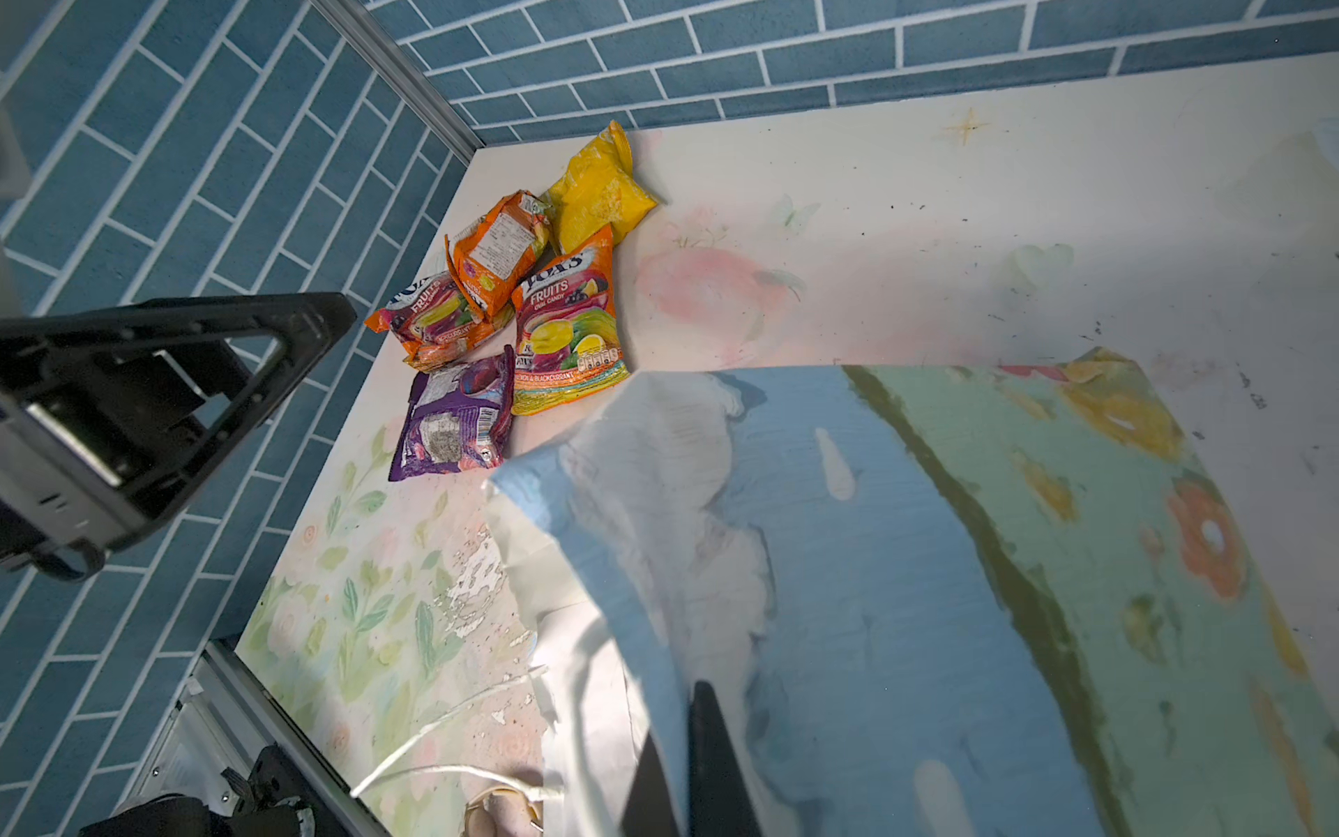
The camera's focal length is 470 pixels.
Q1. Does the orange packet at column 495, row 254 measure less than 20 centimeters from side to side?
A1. Yes

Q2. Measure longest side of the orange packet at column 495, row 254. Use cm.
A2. 13 centimeters

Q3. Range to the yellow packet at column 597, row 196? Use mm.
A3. 496 millimeters

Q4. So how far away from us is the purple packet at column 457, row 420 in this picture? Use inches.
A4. 19 inches

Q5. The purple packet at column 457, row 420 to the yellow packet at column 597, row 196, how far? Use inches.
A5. 10 inches

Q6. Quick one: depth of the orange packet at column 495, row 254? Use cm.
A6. 50 centimeters

